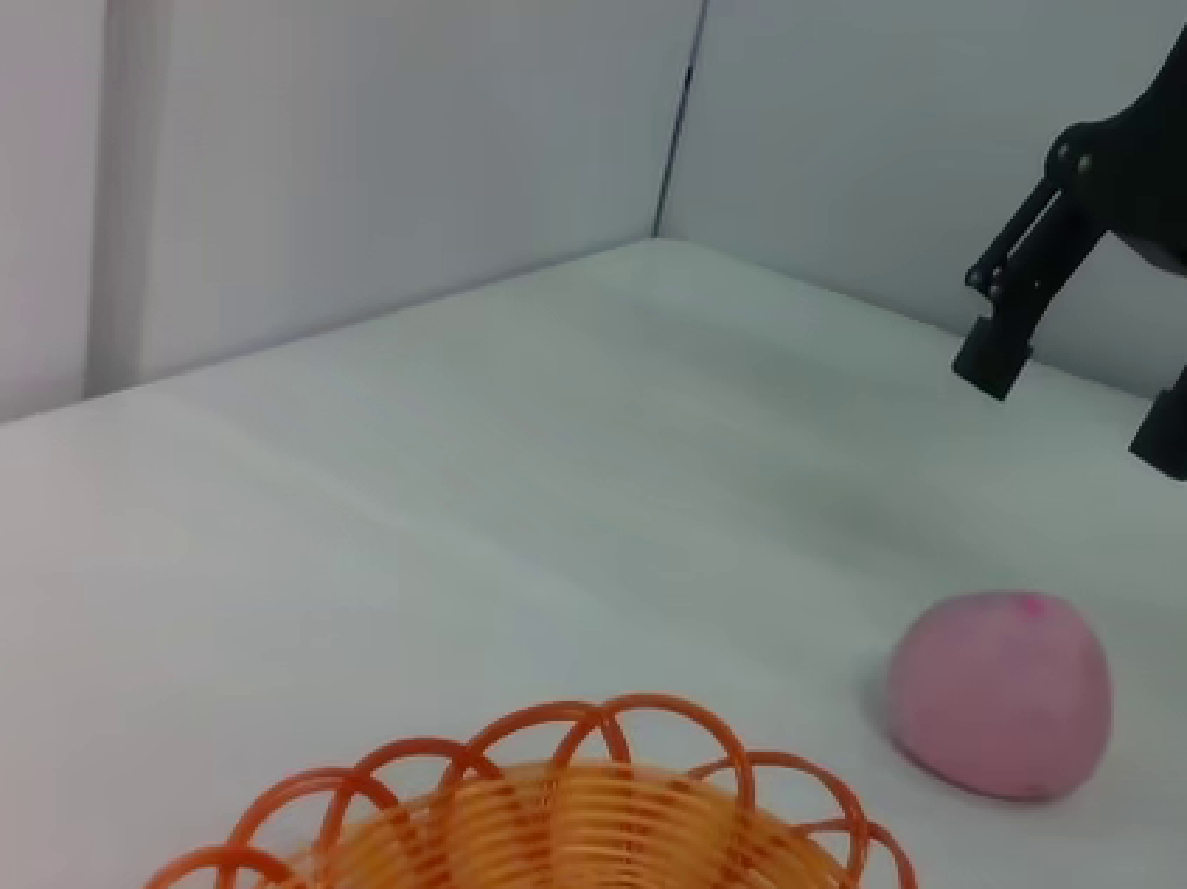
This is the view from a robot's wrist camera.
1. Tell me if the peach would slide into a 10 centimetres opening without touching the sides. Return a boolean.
true
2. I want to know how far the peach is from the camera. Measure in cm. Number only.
46.2
